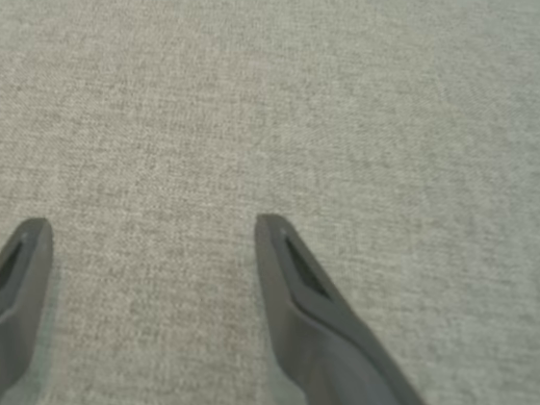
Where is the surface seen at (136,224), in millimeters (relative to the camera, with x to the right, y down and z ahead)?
(-30, 5, 114)

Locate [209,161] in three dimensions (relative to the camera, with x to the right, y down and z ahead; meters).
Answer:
(-0.015, -0.010, 0.133)

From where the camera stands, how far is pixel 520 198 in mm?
146

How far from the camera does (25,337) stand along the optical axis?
0.078 meters

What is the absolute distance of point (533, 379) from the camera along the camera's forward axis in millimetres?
112

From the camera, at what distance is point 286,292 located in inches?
3.52

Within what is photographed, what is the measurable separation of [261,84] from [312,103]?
0.016m

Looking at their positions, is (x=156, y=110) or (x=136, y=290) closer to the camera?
(x=136, y=290)

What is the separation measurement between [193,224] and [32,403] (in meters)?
0.051

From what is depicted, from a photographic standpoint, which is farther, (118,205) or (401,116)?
(401,116)

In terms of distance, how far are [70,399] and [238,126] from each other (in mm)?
85

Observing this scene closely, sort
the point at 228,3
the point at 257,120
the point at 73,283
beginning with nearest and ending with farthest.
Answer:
the point at 73,283 → the point at 257,120 → the point at 228,3

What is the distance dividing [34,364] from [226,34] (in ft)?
0.427

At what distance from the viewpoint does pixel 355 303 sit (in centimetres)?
11.4

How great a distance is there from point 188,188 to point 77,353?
0.049 meters

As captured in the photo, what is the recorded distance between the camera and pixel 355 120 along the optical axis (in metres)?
0.156

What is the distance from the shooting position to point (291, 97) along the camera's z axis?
0.158 metres

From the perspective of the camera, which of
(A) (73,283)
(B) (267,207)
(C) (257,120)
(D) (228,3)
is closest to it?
(A) (73,283)

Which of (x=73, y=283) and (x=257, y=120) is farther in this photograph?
(x=257, y=120)

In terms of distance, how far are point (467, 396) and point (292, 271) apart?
1.62 inches

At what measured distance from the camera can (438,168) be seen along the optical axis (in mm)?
149

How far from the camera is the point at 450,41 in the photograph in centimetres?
20.2

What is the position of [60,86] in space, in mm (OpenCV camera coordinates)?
(-61, -34, 143)
